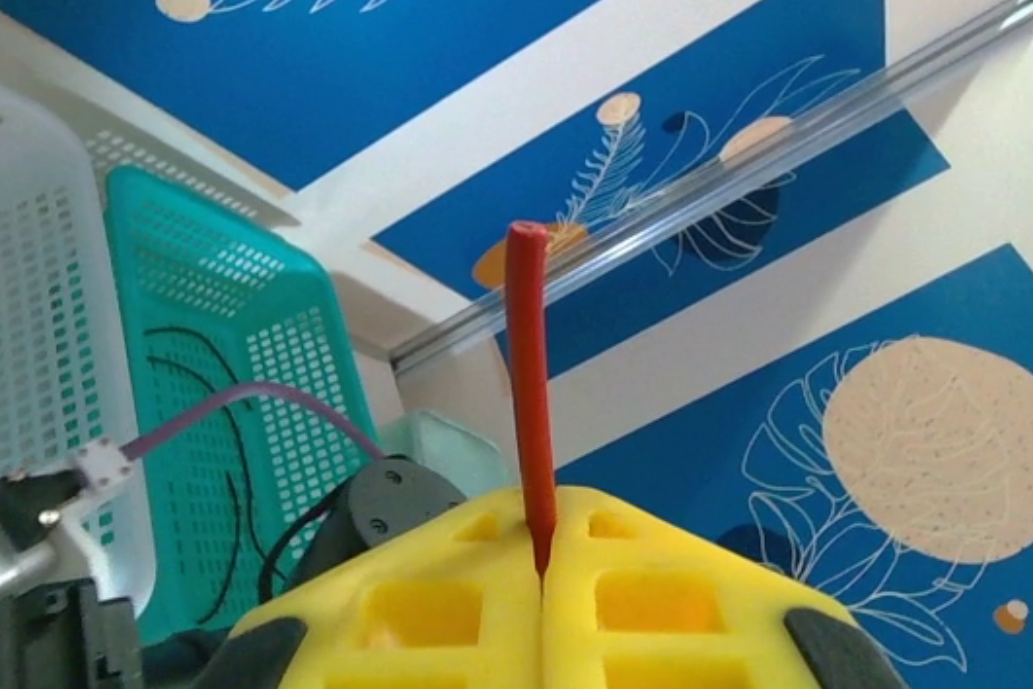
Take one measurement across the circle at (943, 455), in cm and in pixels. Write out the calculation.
Real span ≈ 22.8 cm
Endpoints: (907, 546), (985, 351)
Span in the image = sqrt((985 - 907)^2 + (546 - 351)^2) = 210 px
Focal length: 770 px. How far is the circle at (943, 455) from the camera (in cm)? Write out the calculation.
Depth = focal length * real span / span in the image = 770 * 22.8 / 210 = 83.6 cm
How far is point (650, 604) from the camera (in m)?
0.073
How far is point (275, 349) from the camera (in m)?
0.735
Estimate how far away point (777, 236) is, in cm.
97.1
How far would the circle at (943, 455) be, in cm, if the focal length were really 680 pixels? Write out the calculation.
Depth = focal length * real span / span in the image = 680 * 22.8 / 210 = 73.8 cm
